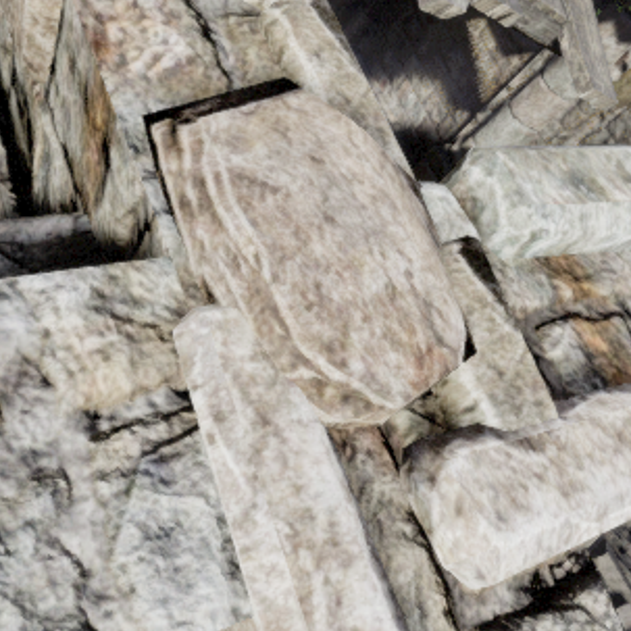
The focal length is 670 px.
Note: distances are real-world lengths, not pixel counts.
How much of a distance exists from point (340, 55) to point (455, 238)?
20.4 inches

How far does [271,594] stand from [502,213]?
0.94 meters

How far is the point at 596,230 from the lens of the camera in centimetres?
163

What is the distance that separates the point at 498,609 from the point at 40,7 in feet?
4.95

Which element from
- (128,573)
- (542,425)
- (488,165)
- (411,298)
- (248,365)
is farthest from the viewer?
(488,165)

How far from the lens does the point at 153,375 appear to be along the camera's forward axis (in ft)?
3.45

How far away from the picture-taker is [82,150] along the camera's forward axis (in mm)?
1453

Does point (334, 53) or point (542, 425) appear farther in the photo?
point (334, 53)

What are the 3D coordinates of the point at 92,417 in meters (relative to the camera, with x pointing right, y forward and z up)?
(-0.34, 0.98, -0.16)

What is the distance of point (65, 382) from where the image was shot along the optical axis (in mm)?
982

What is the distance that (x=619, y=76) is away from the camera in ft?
32.7

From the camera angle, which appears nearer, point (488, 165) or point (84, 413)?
point (84, 413)

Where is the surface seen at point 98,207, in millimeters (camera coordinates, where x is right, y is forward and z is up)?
(-482, 1418, 239)

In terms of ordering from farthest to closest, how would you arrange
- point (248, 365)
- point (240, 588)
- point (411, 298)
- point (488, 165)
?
point (488, 165), point (411, 298), point (248, 365), point (240, 588)

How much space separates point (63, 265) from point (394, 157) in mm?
762

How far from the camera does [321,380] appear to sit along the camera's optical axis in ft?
3.61

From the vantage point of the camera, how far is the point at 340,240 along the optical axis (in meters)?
1.17

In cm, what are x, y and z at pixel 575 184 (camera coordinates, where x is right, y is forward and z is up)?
(58, 161, 30)

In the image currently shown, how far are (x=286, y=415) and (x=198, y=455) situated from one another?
153 mm

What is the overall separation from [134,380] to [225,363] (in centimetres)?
15

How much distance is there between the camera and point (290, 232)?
3.70ft

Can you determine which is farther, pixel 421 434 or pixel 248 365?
pixel 421 434

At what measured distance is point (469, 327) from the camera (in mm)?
1297
